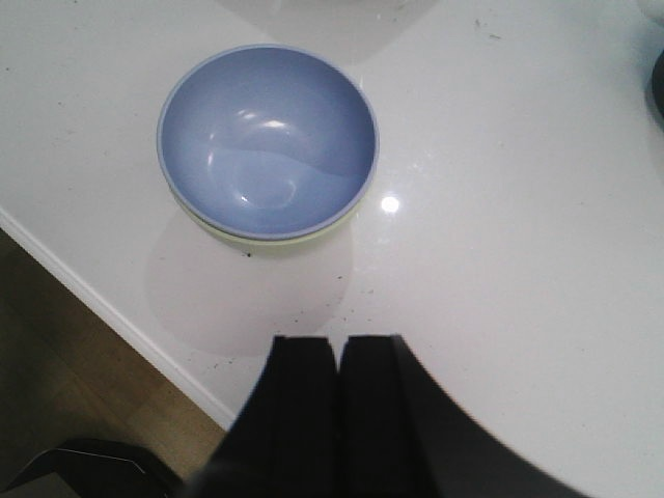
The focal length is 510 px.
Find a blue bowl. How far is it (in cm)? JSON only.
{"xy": [268, 134], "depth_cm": 37.1}
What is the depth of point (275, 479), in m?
0.07
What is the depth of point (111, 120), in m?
0.41
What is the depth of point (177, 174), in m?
0.32
